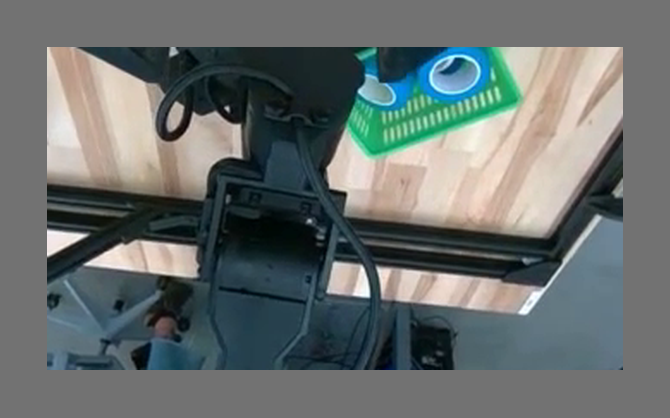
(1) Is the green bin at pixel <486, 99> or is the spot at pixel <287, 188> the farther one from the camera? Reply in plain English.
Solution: The green bin at pixel <486, 99> is the farther one.
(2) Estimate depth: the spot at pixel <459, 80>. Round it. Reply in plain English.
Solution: The camera is 0.47 metres from the spot at pixel <459, 80>.
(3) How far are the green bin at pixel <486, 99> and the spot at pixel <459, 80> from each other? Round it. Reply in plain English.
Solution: Looks like 0.04 metres.
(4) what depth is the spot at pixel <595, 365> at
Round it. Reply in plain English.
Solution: 2.91 metres from the camera.
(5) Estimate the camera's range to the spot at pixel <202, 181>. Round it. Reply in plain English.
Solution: The spot at pixel <202, 181> sits about 0.67 metres away.
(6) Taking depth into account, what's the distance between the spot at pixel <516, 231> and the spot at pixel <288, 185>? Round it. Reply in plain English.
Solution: Around 0.47 metres, point to point.
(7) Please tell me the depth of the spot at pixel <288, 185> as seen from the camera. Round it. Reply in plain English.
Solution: The spot at pixel <288, 185> sits about 0.32 metres away.
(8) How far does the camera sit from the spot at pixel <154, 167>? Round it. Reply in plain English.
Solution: Somewhere near 0.65 metres.
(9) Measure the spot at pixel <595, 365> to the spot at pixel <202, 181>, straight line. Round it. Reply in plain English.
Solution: They're about 2.81 metres apart.
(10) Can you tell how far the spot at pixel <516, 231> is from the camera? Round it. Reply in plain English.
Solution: It's 0.71 metres away.
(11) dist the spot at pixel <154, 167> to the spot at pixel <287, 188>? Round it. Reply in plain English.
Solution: The distance is about 0.38 metres.
